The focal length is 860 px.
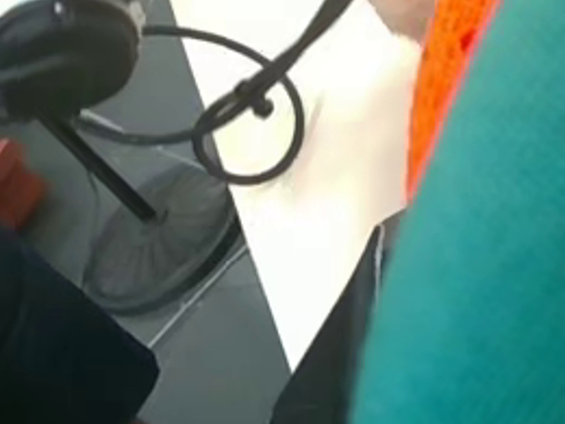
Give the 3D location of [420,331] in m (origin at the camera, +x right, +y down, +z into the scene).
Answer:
(0.009, 0.007, 0.052)

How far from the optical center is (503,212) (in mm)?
49

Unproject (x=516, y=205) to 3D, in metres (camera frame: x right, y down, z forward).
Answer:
(0.014, 0.000, 0.048)

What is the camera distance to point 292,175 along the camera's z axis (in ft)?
1.425

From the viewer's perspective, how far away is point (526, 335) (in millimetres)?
48

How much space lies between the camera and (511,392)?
0.158ft

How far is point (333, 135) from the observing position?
43.3cm

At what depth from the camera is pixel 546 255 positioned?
47mm

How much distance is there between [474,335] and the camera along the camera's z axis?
50mm

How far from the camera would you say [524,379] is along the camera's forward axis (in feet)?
0.157

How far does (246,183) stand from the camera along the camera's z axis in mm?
450
